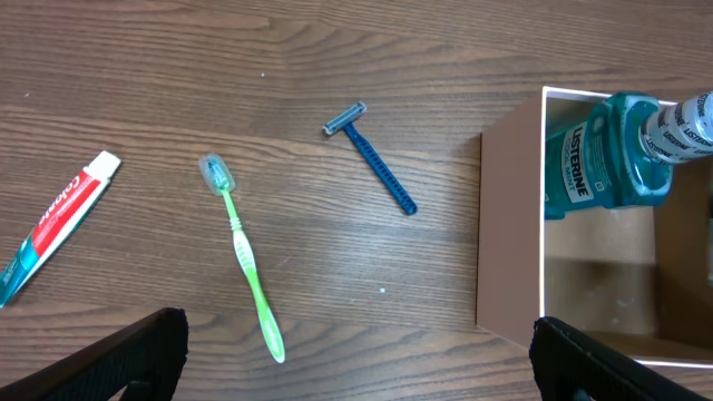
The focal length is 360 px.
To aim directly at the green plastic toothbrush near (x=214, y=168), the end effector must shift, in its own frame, down.
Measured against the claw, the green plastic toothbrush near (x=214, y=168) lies left.
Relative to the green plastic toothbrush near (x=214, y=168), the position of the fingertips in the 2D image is lower.
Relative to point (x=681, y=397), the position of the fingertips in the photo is higher.
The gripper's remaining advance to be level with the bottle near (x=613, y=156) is 5.7 in.
